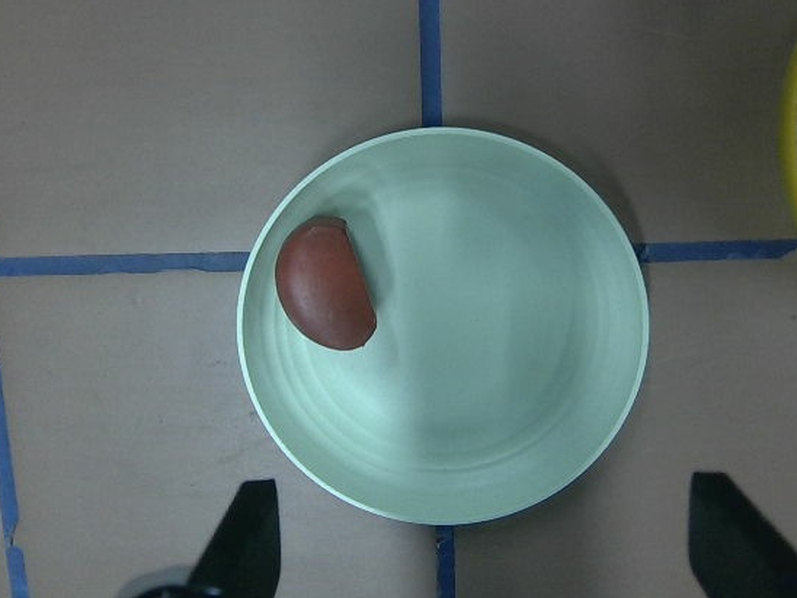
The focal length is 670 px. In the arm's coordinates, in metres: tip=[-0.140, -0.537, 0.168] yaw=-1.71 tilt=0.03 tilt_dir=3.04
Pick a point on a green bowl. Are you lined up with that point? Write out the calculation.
Green bowl: at (492, 383)
Where the gripper would land: (453, 313)
Offset right in the image ≈ 0.019 m
Offset up in the image ≈ -0.038 m
Image right, in the arm's axes = (cos(yaw), sin(yaw)) = (cos(-1.71), sin(-1.71)) = (-0.139, -0.990)
Image up, in the arm's axes = (-sin(yaw), cos(yaw)) = (0.990, -0.139)
Move = offset right × image right + offset up × image up = 0.019 × (-0.139, -0.990) + (-0.038) × (0.990, -0.139) = (-0.040, -0.014) m
Target = tip + move = (-0.140, -0.537) + (-0.040, -0.014) = (-0.180, -0.551) m
Distance to move = √((-0.040)² + (-0.014)²) = 0.042 m
Lined up (within 0.02 m)? 0.042 ≥ 0.02, so no
